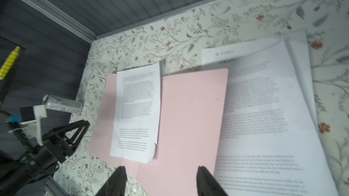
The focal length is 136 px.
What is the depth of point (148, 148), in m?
0.408
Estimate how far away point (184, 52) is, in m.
0.429
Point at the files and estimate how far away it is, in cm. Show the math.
Pixel: (138, 108)
Opposite edges: (132, 160), (140, 67)
Span in pixels = sqrt((140 - 132)^2 + (160 - 67)^2) = 93 px
Real span ≈ 30.8 cm
Depth = focal length * real span / span in pixels = 136 * 30.8 / 93 = 45.0 cm
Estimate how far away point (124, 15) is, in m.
0.613
